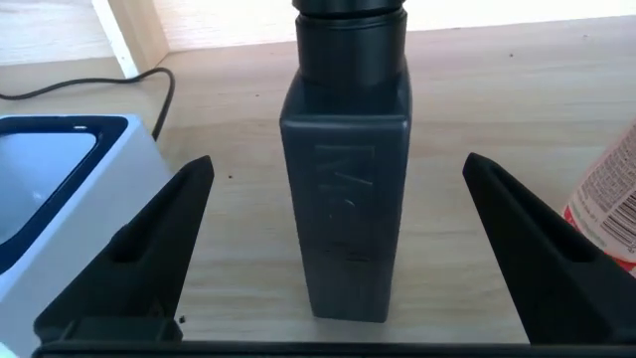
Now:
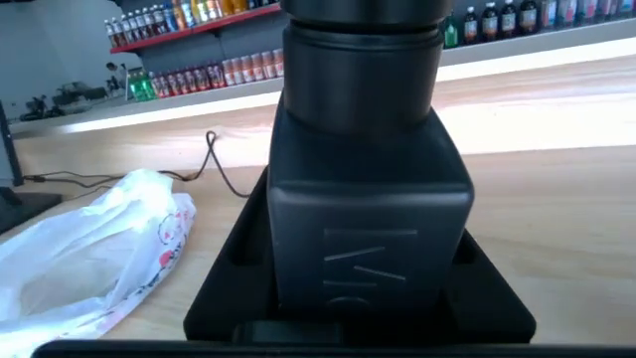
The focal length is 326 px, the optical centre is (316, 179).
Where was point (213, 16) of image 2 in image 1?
out of view
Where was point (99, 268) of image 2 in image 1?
out of view
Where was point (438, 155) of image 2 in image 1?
on the gripper
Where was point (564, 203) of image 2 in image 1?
[446, 77]
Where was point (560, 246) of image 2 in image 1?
[445, 119]
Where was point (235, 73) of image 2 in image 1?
out of view
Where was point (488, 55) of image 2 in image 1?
out of view
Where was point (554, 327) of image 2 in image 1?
[442, 215]
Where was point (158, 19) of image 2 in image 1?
out of view
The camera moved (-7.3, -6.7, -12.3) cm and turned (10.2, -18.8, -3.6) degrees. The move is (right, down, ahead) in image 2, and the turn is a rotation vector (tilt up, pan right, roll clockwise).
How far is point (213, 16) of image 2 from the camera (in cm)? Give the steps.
In image 1: out of view, so can't triangulate
Depth by eye ≈ 210.8 cm
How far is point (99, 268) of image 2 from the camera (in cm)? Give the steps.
In image 1: out of view, so can't triangulate
Depth by eye ≈ 49.0 cm
